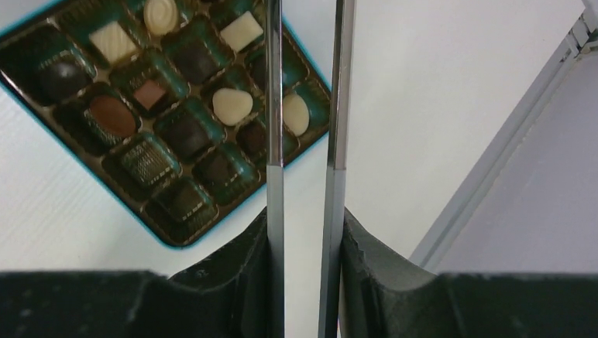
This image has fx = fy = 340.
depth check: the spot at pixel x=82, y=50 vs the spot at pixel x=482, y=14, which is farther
The spot at pixel x=482, y=14
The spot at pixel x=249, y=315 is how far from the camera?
Around 2.7 in
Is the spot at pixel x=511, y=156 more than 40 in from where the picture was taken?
No
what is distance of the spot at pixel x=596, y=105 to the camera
Around 17.8 in
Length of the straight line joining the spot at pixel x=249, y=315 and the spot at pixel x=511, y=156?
Around 20.8 in
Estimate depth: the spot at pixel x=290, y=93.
Around 11.6 in
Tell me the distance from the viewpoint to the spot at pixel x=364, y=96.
Around 14.0 in
